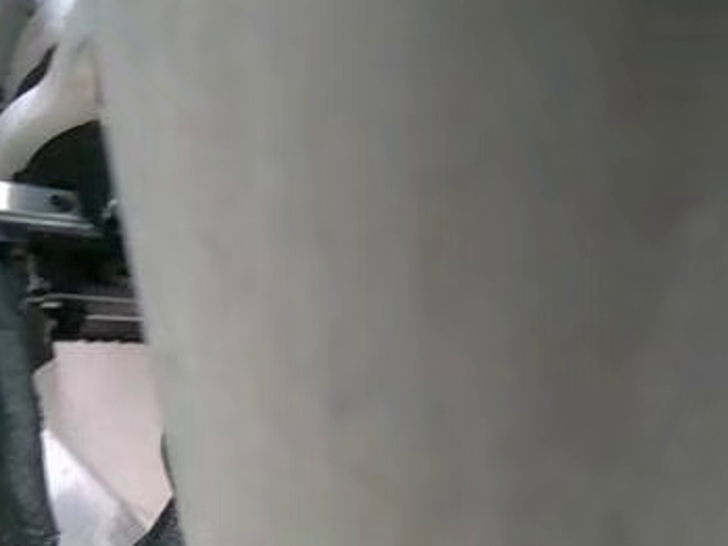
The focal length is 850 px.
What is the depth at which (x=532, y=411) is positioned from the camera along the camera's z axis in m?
0.046

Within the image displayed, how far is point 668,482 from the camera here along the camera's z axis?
1.80 inches

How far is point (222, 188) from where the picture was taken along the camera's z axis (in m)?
0.048

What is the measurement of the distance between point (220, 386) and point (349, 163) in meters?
0.017

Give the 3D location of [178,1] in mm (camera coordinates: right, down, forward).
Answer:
(-10, -14, 46)

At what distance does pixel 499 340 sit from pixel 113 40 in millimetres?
28

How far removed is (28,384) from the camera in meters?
0.179

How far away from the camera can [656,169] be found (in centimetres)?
4.1

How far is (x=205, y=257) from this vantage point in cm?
5.0

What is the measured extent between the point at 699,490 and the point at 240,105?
3.3 centimetres

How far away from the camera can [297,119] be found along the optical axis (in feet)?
0.145

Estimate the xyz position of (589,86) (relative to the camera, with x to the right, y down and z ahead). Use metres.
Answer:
(0.010, -0.009, 0.040)

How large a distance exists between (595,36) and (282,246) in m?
0.019

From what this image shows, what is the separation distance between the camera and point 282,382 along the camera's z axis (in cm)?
5.0

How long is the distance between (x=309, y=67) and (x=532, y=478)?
2.5 centimetres

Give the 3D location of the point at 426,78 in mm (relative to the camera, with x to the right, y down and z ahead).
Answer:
(3, -9, 42)

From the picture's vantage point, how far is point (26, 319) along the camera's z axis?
0.186 m
